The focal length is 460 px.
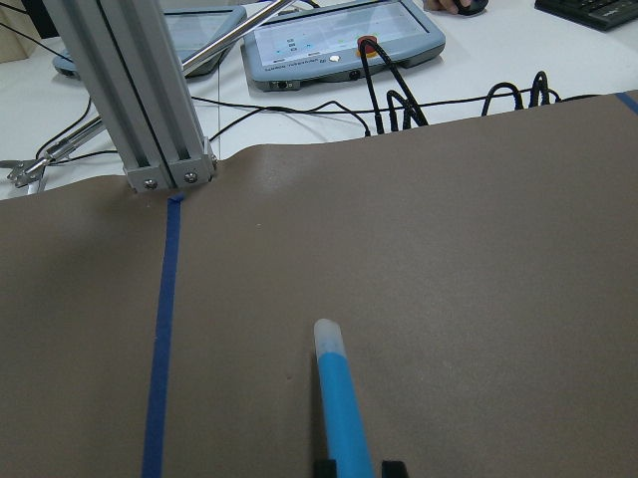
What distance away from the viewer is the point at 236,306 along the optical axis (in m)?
0.30

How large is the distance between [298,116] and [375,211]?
0.34m

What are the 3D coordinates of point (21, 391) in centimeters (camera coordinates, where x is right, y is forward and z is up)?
(-17.5, 26.9, -9.1)

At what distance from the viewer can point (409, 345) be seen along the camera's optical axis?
265 mm

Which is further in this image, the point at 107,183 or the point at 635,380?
the point at 107,183

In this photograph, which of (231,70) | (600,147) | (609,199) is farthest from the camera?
(231,70)

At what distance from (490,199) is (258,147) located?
195 millimetres

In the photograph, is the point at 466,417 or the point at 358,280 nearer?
the point at 466,417

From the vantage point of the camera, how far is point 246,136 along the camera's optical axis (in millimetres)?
623

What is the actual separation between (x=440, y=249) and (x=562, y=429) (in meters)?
0.13

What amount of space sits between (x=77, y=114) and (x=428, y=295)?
658 millimetres

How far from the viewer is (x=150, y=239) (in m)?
0.35

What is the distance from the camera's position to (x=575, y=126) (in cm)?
39.1

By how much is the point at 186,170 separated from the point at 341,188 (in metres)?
0.12

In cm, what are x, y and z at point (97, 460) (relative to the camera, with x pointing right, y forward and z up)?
(-11.5, 23.7, -11.6)

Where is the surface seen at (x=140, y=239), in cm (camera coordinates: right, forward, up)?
(-13.6, 34.9, -0.2)

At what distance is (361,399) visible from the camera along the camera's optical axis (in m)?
0.25

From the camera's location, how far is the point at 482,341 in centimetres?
26.3

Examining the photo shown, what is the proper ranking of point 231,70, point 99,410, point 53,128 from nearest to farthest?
1. point 99,410
2. point 53,128
3. point 231,70

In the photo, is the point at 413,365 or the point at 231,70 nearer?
the point at 413,365

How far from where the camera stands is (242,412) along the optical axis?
247 mm

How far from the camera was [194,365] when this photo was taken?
0.27m

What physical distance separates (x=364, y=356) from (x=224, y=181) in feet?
0.64
